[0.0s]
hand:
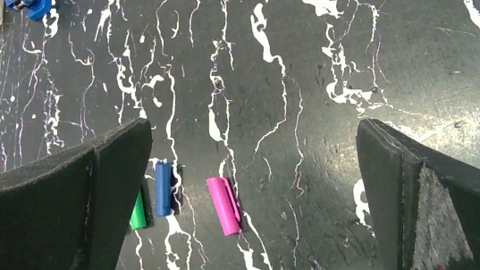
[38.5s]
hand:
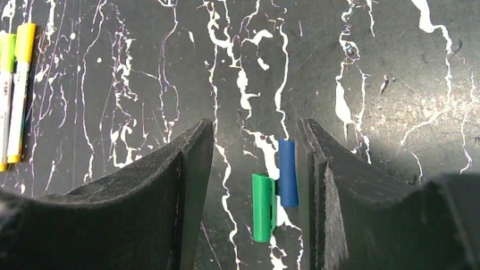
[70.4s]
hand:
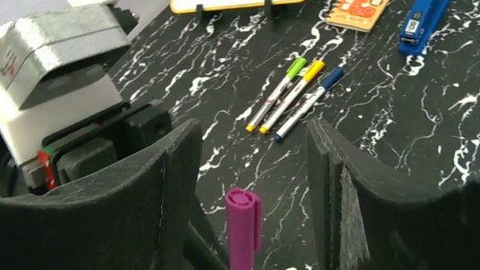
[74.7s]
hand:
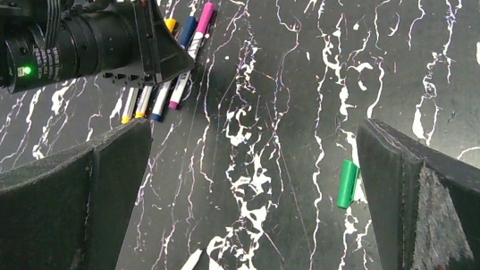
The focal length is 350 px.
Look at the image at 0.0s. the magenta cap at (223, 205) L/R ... Left
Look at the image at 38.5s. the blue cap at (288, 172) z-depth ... 21.7 centimeters
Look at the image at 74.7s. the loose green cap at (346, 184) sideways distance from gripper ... Right 7.4 centimeters
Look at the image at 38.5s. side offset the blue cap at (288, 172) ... Right 1.8 centimeters
